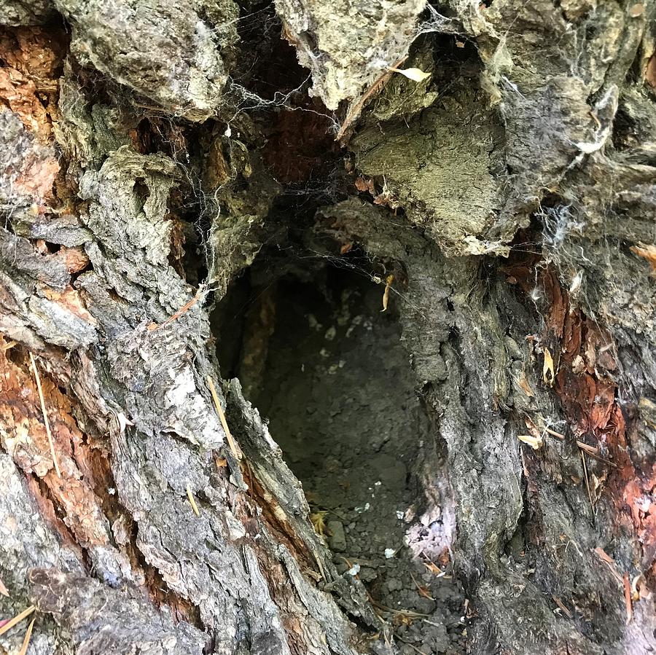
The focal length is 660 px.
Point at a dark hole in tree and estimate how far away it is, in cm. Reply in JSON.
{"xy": [348, 429], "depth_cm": 34.0}
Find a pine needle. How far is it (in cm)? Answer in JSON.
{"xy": [44, 415], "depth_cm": 23.3}
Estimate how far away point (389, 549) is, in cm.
29.8
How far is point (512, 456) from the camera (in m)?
0.269
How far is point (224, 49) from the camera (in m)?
0.233
